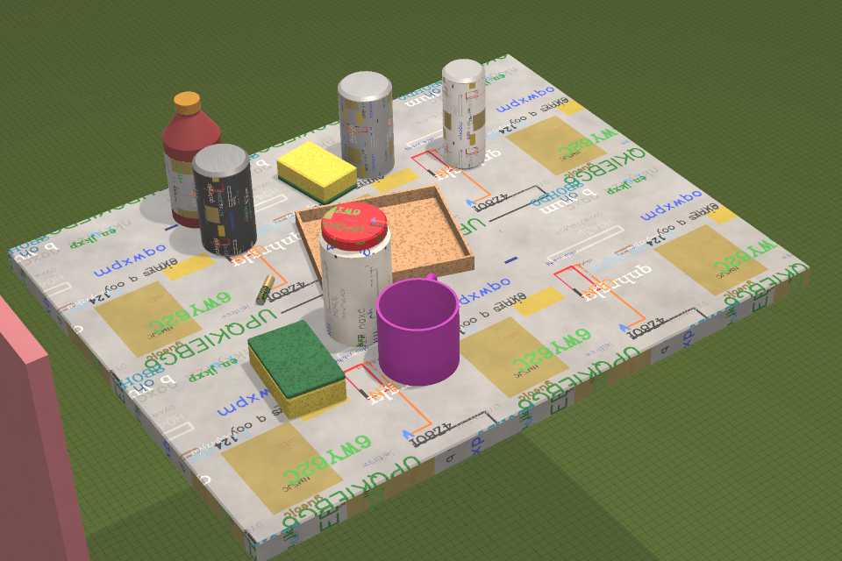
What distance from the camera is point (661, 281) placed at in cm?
203.9

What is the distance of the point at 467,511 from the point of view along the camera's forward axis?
2.83m

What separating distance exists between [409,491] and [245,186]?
955 millimetres

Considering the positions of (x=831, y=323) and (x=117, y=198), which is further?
(x=117, y=198)

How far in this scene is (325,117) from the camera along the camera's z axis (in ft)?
12.20

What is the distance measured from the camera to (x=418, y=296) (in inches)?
76.43

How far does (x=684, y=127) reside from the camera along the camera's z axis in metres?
3.66

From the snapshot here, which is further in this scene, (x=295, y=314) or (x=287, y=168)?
(x=287, y=168)

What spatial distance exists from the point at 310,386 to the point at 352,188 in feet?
1.31

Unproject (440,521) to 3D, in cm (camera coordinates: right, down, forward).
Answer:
(3.1, 38.2, 281.1)

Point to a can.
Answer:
(367, 124)

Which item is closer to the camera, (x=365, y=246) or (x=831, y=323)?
(x=365, y=246)

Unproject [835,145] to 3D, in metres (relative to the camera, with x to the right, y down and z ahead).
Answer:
(0.842, -0.274, 3.600)

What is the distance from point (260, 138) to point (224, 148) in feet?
5.31

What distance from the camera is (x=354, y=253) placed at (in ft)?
6.15

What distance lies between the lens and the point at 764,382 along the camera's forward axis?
3049 mm

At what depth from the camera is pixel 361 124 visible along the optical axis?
2.15m

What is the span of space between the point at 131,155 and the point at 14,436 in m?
2.11
